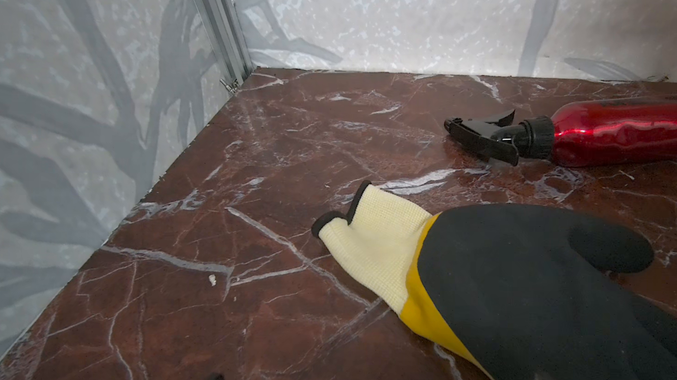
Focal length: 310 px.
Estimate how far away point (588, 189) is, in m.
0.24
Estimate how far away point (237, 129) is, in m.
0.32
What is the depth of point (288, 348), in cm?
17.5
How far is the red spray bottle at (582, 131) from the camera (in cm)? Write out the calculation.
Actual size ≈ 4.7 cm
Opposite edges: (581, 102), (585, 165)
Size in the image = √((585 − 581)² + (165 − 102)²) = 63 px
Depth = focal length × actual size / size in the image = 310 × 4.7 / 63 = 23.1 cm
